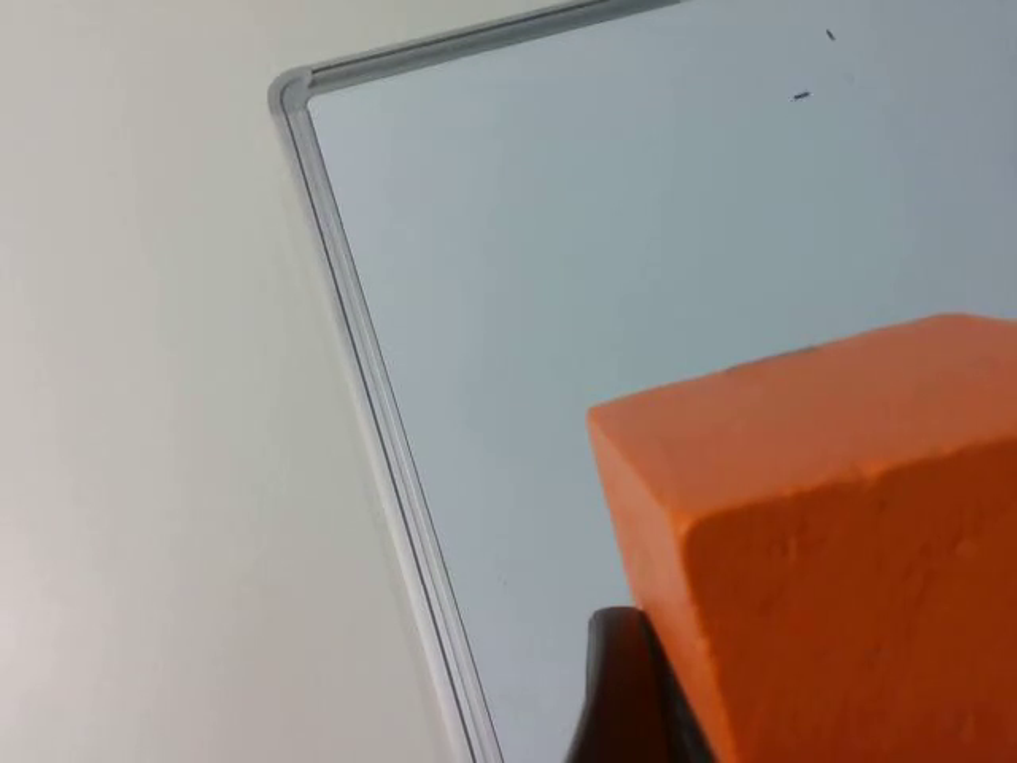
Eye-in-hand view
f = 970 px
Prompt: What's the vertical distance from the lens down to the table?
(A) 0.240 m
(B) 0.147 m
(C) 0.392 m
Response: C

